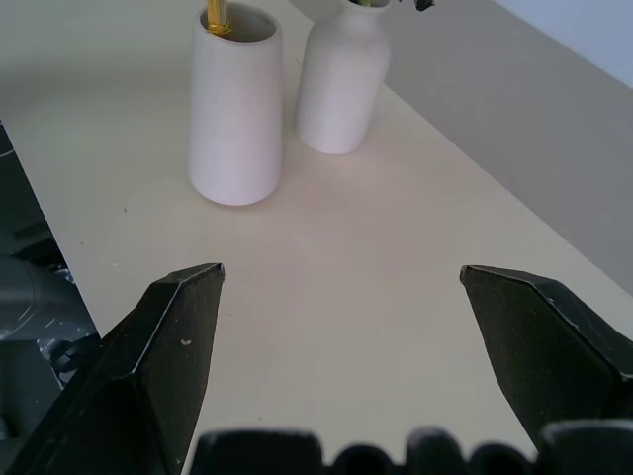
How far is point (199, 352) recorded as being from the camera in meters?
0.084

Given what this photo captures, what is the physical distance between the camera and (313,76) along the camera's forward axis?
337 mm

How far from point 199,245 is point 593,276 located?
1.247ft

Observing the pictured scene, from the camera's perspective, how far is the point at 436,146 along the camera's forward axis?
0.454m

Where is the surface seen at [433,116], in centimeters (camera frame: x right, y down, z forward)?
(15.3, -15.1, 48.9)

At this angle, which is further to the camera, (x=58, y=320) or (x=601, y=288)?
(x=58, y=320)

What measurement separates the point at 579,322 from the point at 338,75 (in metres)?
0.306

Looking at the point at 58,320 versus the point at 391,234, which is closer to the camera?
the point at 391,234

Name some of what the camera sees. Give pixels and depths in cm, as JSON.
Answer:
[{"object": "bottle vase", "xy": [342, 80], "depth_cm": 33.4}]

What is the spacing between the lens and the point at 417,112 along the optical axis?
486mm

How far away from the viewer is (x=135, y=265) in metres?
0.290

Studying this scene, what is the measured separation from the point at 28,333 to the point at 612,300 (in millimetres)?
669

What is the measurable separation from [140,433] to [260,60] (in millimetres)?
236

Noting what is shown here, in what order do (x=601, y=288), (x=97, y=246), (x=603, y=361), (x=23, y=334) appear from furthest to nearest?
(x=23, y=334), (x=601, y=288), (x=97, y=246), (x=603, y=361)

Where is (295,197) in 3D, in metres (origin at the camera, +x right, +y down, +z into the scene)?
(-0.015, -0.036, 0.362)

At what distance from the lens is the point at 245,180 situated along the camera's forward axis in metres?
0.319

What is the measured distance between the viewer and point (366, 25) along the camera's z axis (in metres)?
0.310

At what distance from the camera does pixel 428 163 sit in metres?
0.432
